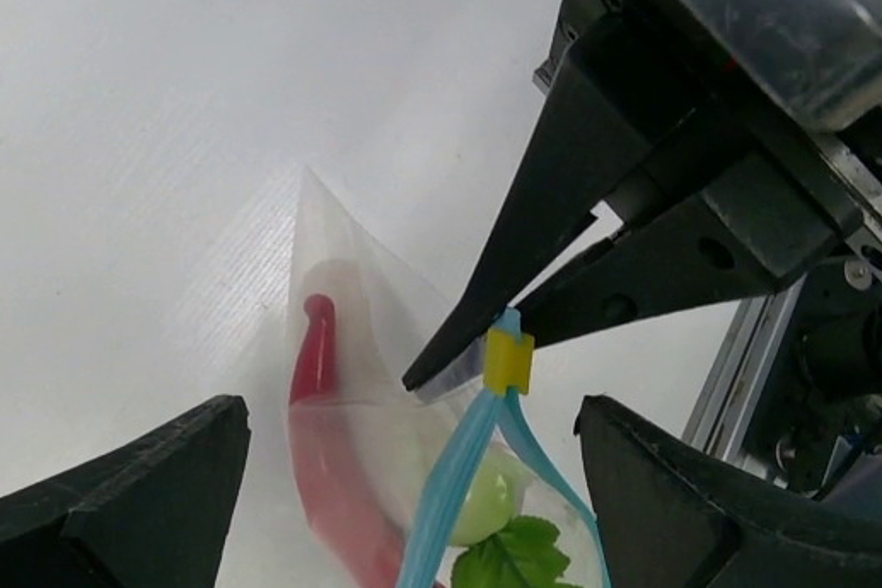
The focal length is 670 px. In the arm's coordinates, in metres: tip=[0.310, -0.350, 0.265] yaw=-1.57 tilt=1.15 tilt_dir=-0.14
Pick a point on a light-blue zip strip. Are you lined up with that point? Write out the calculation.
Light-blue zip strip: pixel (454, 471)
Spot straight below the gripper: (343, 440)
Gap right in the image ≈ 0.014 m
Gap up in the image ≈ -0.014 m
Image right, in the arm's axes = (cos(yaw), sin(yaw)) = (cos(-1.57), sin(-1.57)) = (0.001, -1.000)
Image up, in the arm's axes = (-sin(yaw), cos(yaw)) = (1.000, 0.001)
Move = gap right × image right + gap up × image up = 0.014 × (0.001, -1.000) + (-0.014) × (1.000, 0.001) = (-0.014, -0.014) m
New position = tip + move = (0.310, -0.350) + (-0.014, -0.014) = (0.296, -0.364) m
Distance to move = √((-0.014)² + (-0.014)²) = 0.01980 m
Lined up (within 0.02 m)? 0.01980 < 0.02, so yes
